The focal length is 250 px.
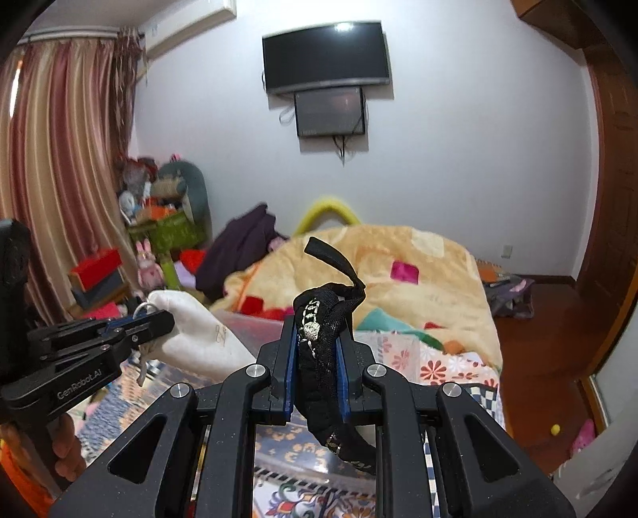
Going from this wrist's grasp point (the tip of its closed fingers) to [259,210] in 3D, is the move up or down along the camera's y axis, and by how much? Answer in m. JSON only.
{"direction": "up", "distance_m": 0.267}

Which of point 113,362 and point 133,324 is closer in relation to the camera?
point 113,362

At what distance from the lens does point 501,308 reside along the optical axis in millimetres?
1093

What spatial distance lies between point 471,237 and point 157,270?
6.007ft

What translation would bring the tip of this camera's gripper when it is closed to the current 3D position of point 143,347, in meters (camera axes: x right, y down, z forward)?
(-0.122, 0.024, 0.011)

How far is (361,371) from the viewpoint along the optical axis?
0.257 feet

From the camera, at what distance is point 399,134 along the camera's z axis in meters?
1.23

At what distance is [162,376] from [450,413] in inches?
10.43

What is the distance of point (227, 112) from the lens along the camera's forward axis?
1381mm

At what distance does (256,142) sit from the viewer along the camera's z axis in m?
1.45

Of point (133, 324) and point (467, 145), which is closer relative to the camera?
point (133, 324)

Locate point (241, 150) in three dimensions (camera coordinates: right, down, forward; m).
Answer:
(-0.473, -0.768, 1.487)

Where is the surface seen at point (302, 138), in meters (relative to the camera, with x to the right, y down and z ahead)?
(-0.055, -0.772, 1.375)

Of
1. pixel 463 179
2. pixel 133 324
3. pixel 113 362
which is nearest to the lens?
pixel 113 362

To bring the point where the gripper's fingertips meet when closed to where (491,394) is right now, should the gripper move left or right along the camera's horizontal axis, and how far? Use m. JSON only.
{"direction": "right", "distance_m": 0.226}

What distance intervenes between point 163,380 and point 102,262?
3.421 feet

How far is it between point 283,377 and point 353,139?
4.854 feet

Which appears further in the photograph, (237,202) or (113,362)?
(237,202)

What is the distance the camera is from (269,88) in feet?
3.93

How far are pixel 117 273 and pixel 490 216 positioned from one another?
85.72 inches

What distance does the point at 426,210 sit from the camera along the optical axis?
139.4 cm

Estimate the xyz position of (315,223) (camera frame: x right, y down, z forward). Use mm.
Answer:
(22, -266, 1593)

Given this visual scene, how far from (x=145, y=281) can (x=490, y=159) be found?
2022 millimetres

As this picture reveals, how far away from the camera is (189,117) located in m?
1.44

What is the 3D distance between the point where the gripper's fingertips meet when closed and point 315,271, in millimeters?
622

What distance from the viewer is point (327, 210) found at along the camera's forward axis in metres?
1.54

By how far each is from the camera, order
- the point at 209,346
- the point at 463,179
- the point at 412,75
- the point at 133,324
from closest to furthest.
the point at 133,324, the point at 209,346, the point at 412,75, the point at 463,179
